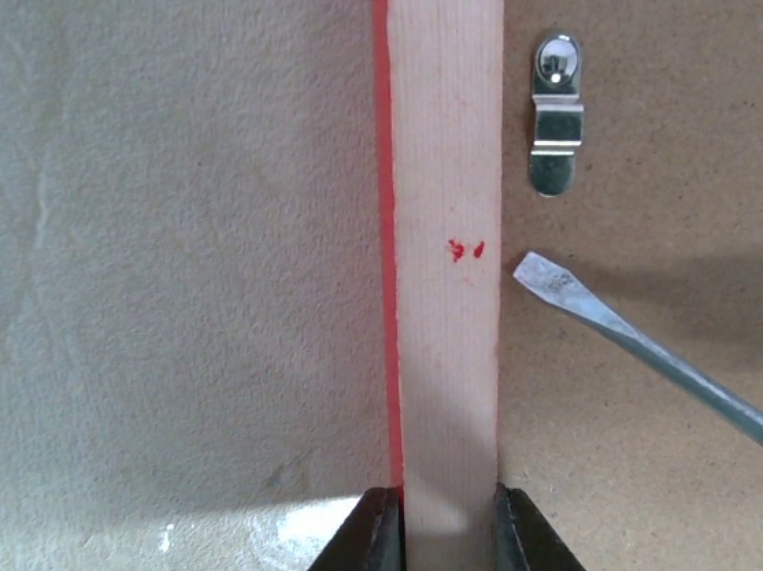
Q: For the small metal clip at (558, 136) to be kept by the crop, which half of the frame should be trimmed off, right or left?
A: left
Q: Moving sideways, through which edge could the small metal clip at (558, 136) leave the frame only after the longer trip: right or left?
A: left
